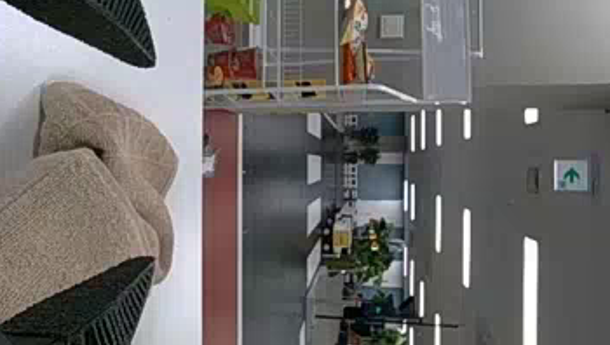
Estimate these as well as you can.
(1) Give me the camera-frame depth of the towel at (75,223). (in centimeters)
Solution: 23.5 cm
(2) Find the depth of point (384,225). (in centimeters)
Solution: 981.8 cm
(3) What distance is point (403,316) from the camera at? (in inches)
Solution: 263.1 in
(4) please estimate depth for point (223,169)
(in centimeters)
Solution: 276.8 cm
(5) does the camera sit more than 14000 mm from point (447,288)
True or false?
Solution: False
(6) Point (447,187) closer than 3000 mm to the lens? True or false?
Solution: False
